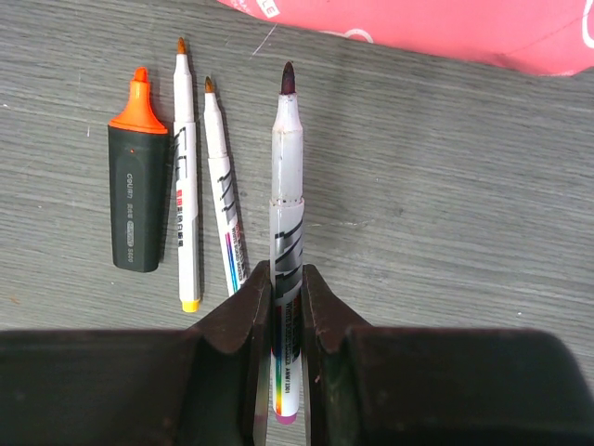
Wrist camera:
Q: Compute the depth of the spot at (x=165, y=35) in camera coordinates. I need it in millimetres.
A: 165 mm
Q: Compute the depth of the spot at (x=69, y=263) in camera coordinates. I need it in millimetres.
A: 205 mm
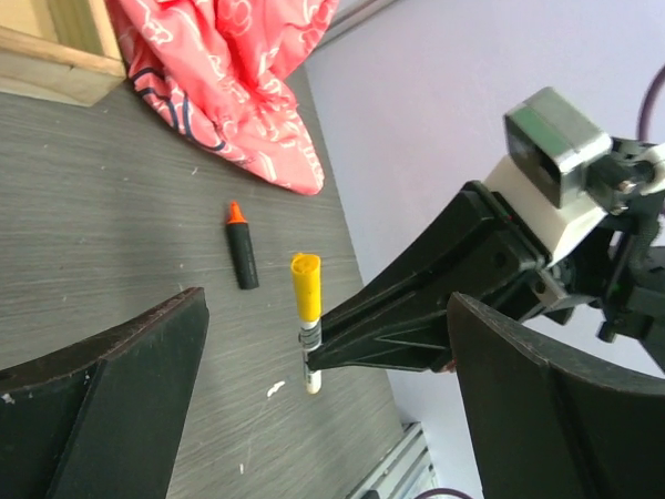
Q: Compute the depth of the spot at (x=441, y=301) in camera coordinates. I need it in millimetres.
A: 220 mm
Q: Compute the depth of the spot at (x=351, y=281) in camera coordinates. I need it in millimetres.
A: 693 mm
